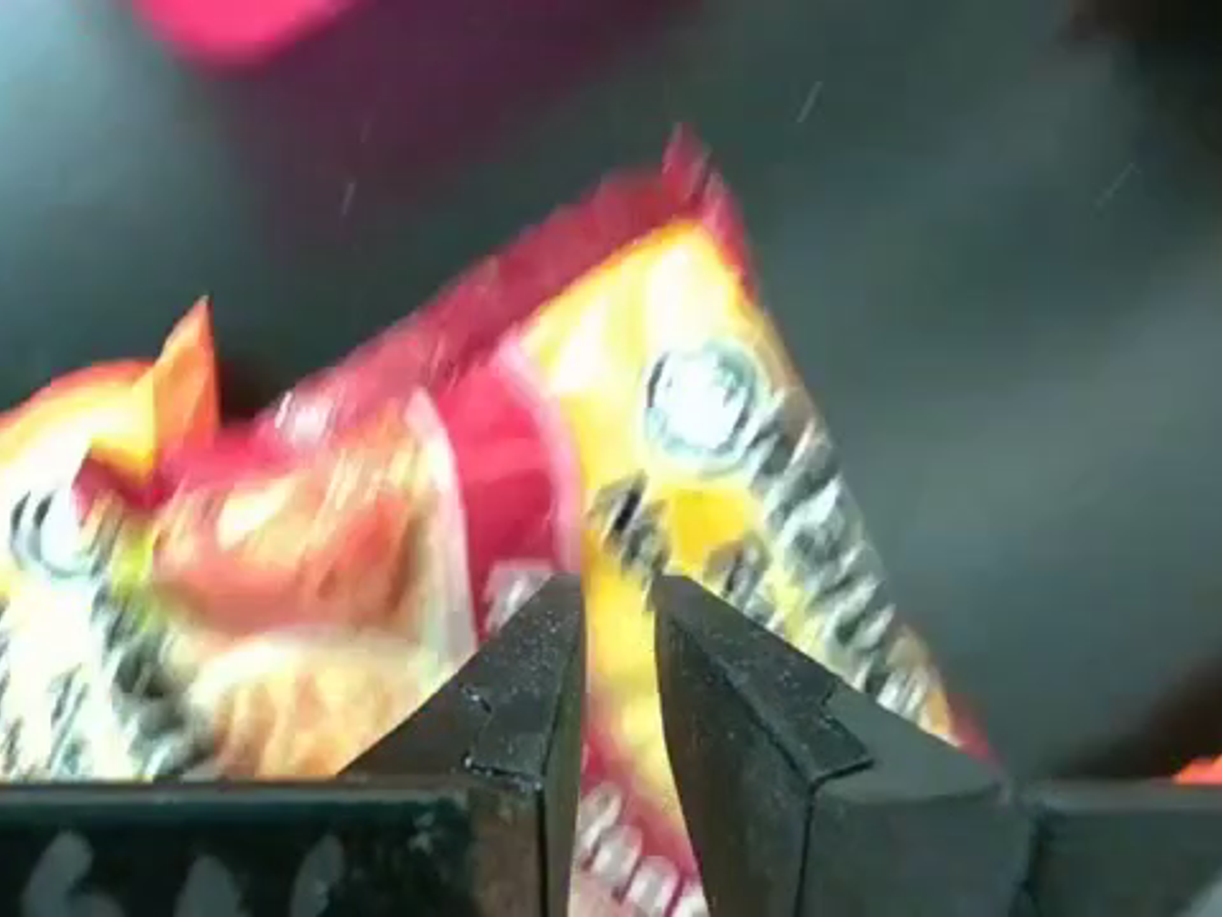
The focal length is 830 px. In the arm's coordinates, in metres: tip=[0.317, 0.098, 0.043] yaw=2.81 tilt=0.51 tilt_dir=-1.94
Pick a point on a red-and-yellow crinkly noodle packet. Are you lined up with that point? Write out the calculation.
Red-and-yellow crinkly noodle packet: pixel (747, 510)
Where the gripper would land: (618, 609)
Offset right in the image ≈ 0.019 m
Offset up in the image ≈ 0.014 m
Image right, in the arm's axes = (cos(yaw), sin(yaw)) = (cos(2.81), sin(2.81)) = (-0.946, 0.326)
Image up, in the arm's axes = (-sin(yaw), cos(yaw)) = (-0.326, -0.946)
Move = offset right · image right + offset up · image up = 0.019 · (-0.946, 0.326) + 0.014 · (-0.326, -0.946) = (-0.023, -0.007) m
New position = tip + move = (0.317, 0.098) + (-0.023, -0.007) = (0.294, 0.091) m
Distance to move = √((-0.023)² + (-0.007)²) = 0.024 m
Lined up (within 0.02 m)? 0.024 ≥ 0.02, so no
